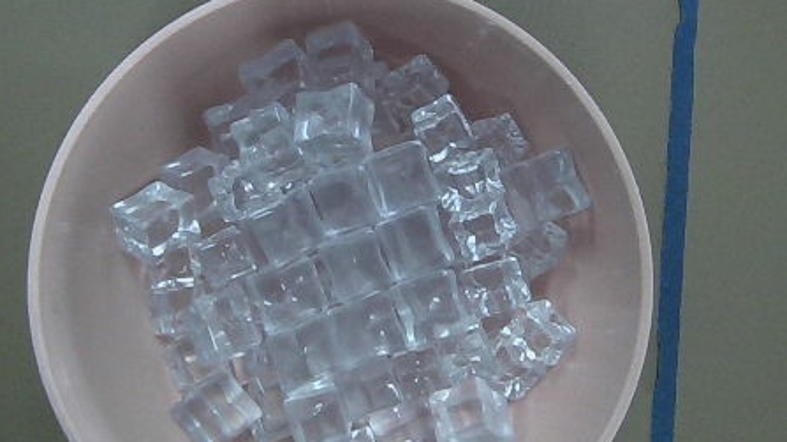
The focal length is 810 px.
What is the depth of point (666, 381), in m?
0.358
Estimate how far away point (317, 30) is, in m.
0.300
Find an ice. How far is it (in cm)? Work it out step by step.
Position in the image: (472, 412)
Endpoints: (435, 433), (505, 405)
Span in pixels = √((505 - 435)² + (433 - 405)²) = 75 px
Physical span ≈ 2.9 cm
Depth = focal length · physical span / span in pixels = 810 · 2.9 / 75 = 31.3 cm
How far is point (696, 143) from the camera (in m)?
0.359
